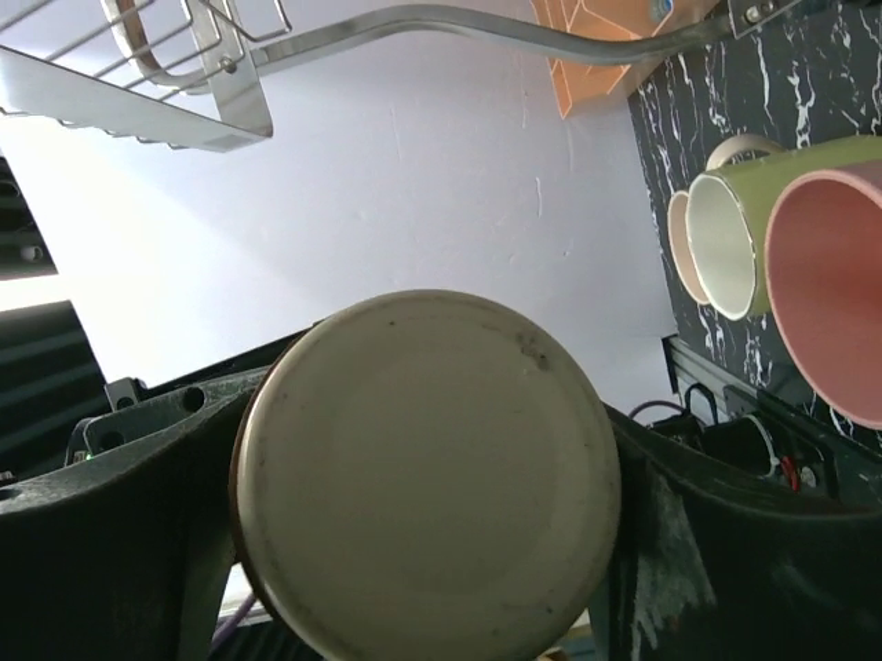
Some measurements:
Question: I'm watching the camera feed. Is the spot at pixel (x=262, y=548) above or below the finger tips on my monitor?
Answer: below

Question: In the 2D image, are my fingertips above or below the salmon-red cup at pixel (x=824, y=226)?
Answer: below

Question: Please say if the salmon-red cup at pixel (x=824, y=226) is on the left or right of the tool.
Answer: right

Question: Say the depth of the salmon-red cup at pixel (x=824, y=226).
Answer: 20.6 cm

